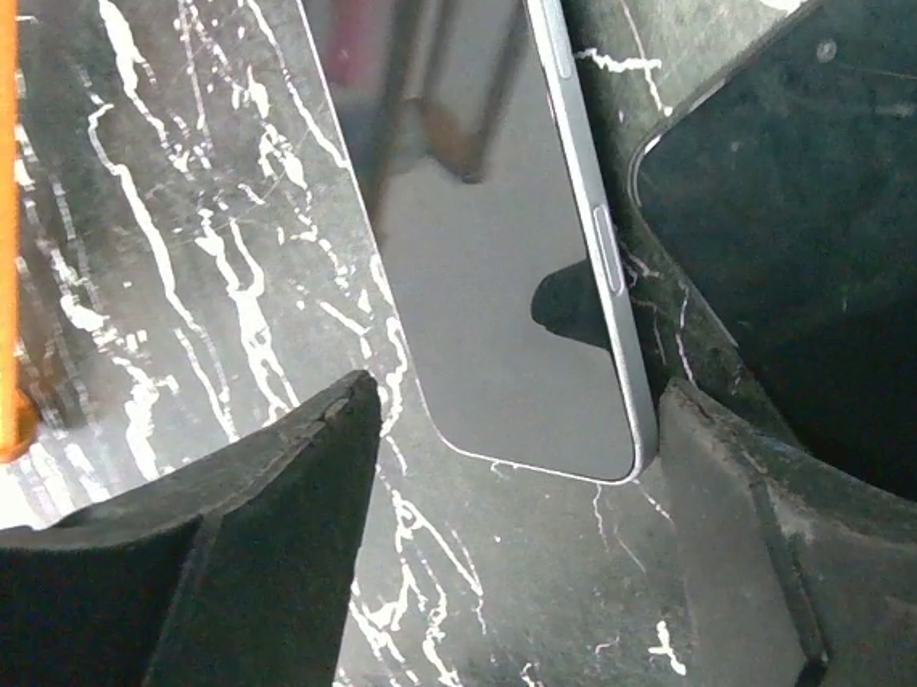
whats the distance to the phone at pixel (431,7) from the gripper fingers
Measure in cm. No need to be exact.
Around 8 centimeters.

